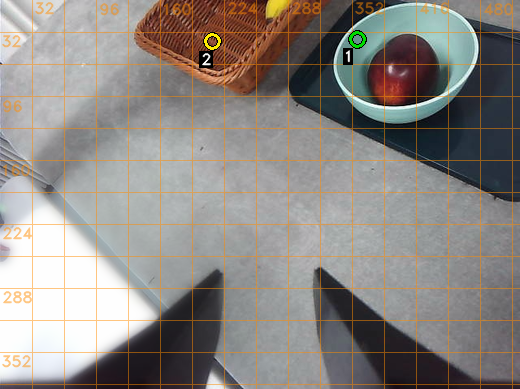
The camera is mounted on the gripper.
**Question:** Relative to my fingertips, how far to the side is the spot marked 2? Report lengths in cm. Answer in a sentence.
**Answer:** To be in line with the spot marked 2, the fingertips should slide 7.2 centimeters left.

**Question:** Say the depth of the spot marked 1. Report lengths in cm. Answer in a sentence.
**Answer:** From the lens, the spot marked 1 is about 36.8 centimeters away.

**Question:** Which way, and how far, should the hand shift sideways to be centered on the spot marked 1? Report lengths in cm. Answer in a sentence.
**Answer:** The arm's lateral step to align the jaws with the spot marked 1 is 9.1 centimeters right.

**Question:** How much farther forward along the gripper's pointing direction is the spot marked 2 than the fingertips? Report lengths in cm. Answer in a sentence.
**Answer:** The axial distance from the jaws to the spot marked 2 is 42.8 centimeters.

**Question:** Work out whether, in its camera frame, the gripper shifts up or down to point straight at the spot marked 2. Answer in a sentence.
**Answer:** Judging by the wrist camera, the tool tip reaches alignment with the spot marked 2 by moving up.

